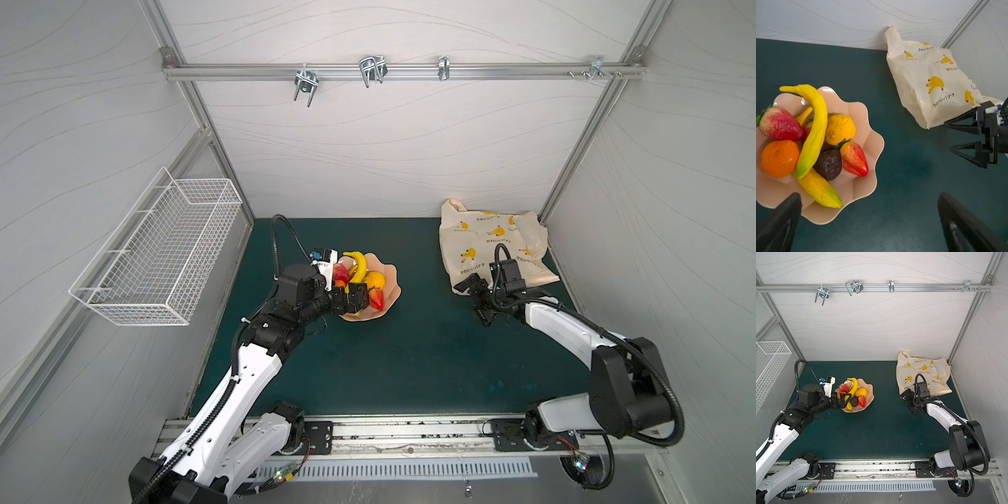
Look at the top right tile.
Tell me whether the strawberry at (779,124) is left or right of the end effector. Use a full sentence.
Relative to the end effector, the strawberry at (779,124) falls on the left.

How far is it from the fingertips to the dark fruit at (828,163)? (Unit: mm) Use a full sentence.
Right now, the dark fruit at (828,163) is 185 mm from the gripper tips.

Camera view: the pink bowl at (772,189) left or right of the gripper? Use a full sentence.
Relative to my fingers, the pink bowl at (772,189) is on my left.

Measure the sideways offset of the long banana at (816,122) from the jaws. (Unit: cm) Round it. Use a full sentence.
Measured left/right from the fingertips, the long banana at (816,122) sits 10 cm to the left.

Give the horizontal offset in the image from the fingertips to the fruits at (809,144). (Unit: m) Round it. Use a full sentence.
The sideways correction needed to align the end effector with the fruits at (809,144) is 0.10 m to the left.

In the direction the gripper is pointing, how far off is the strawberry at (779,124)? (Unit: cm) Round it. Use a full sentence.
Along where the gripper points, the separation between its tips and the strawberry at (779,124) is 15 cm.

